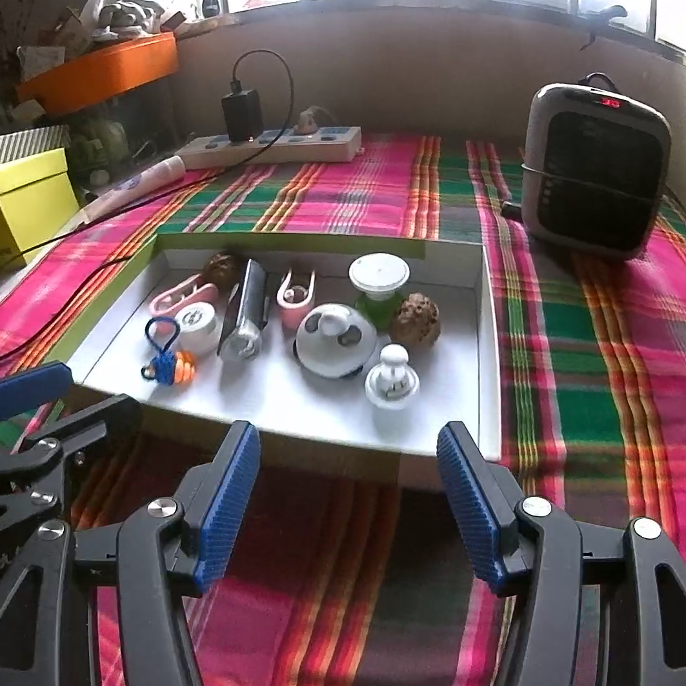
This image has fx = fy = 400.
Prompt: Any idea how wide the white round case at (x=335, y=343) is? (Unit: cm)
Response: approximately 4 cm

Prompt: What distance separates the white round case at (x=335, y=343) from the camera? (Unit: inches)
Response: approximately 8 in

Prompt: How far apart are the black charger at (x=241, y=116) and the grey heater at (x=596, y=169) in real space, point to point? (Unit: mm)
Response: approximately 424 mm

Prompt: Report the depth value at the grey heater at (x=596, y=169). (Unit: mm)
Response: approximately 231 mm

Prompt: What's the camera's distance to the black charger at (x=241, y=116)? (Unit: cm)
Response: approximately 46 cm

